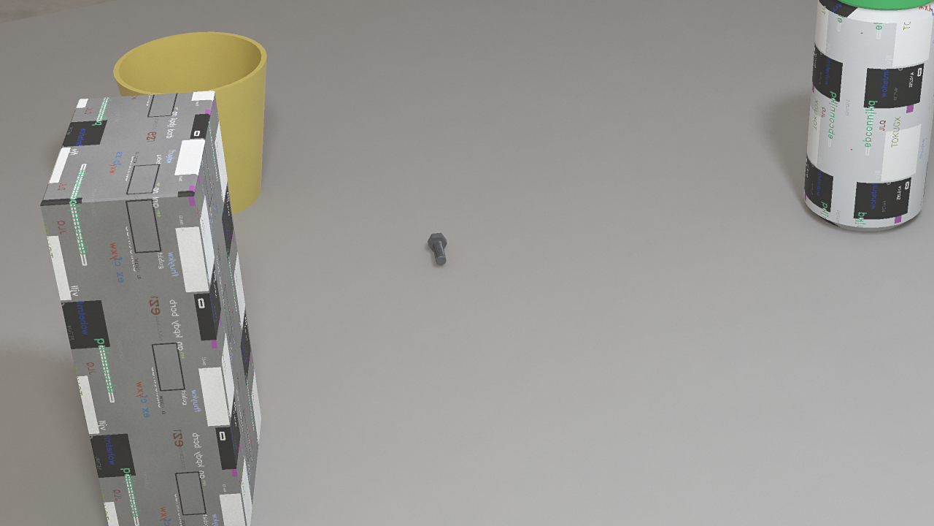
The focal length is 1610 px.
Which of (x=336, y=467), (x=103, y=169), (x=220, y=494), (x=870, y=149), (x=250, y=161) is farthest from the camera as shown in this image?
(x=250, y=161)

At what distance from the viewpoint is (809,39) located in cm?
113.4

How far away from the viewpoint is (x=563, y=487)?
2.397 ft

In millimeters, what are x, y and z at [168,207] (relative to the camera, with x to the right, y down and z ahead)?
(-114, -21, 616)

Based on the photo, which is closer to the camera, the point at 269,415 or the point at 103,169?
the point at 103,169

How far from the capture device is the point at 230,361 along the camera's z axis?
0.688 metres

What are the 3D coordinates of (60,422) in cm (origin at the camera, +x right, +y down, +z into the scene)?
(-20.0, 7.8, 79.1)

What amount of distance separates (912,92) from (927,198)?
0.325 feet

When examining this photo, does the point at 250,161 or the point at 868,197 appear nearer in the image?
the point at 868,197

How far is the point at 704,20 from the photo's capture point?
1.171 m

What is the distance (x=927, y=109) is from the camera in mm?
874

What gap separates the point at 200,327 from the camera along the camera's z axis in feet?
2.118

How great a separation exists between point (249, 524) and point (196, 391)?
0.272ft

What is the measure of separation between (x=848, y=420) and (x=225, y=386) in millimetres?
298

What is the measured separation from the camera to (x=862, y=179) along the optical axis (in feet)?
2.906

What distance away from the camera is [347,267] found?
0.902 metres

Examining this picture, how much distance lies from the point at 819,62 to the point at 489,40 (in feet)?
1.109

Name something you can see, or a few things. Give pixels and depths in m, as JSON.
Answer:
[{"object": "box", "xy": [156, 309], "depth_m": 0.640}]
